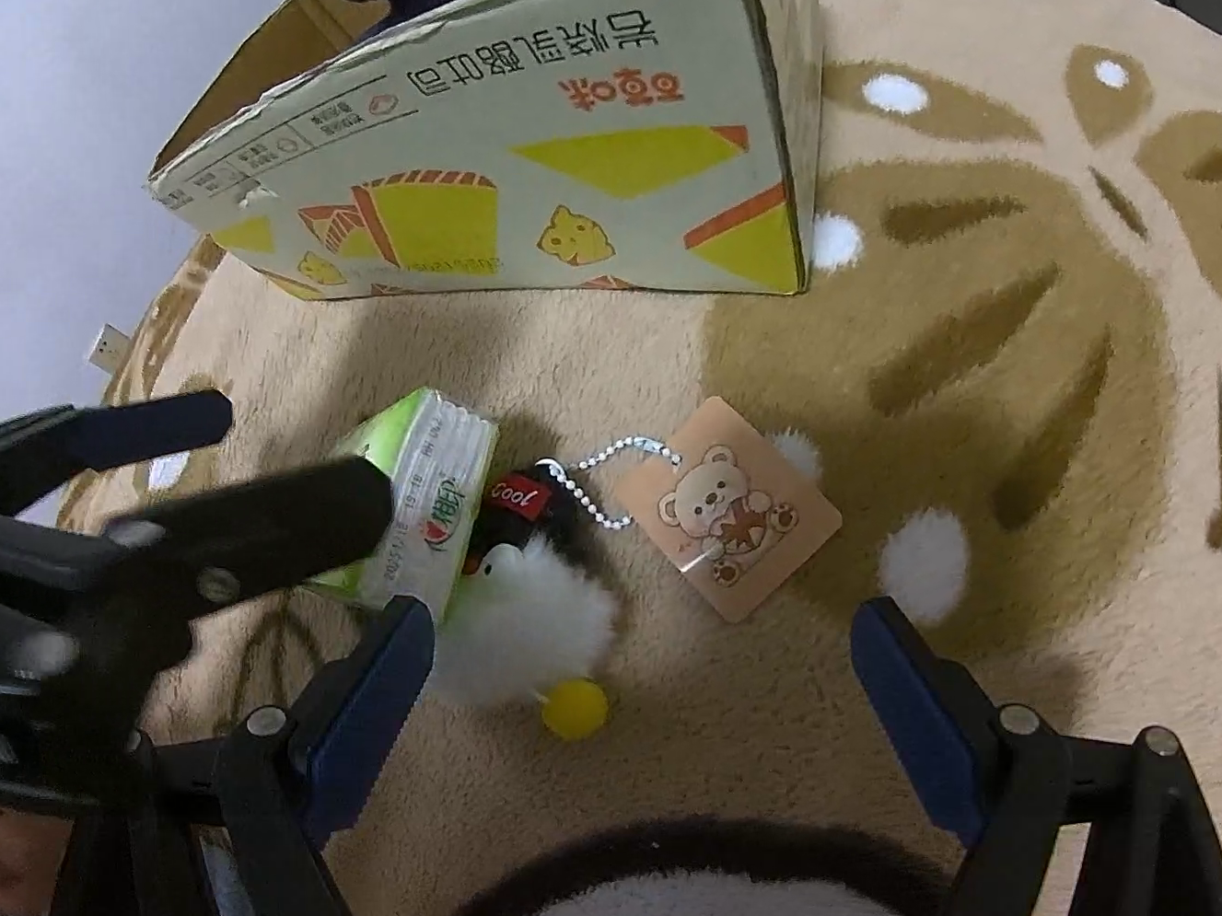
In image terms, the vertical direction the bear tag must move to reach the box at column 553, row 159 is up.
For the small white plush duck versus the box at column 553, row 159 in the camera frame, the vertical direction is down.
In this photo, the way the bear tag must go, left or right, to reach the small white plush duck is left.
